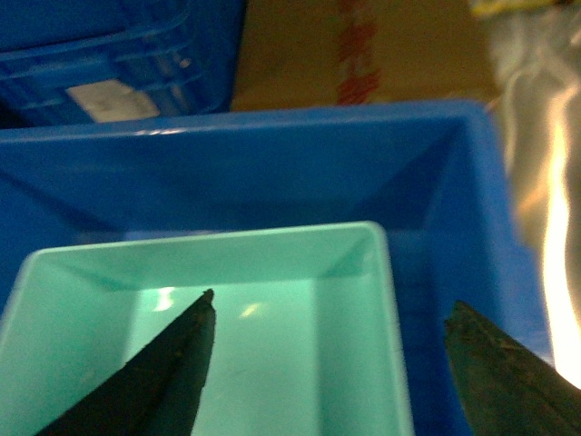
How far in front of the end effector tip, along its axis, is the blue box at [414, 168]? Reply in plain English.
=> The gripper's remaining advance to be level with the blue box at [414, 168] is 19.5 centimetres.
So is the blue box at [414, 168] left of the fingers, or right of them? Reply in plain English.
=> Aligning the TCP with the blue box at [414, 168] requires a shift to the right.
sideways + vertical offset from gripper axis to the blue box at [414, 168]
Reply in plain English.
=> The in-plane displacement from the gripper axis to the blue box at [414, 168] amounts to 8.1 centimetres right and 3.4 centimetres down.
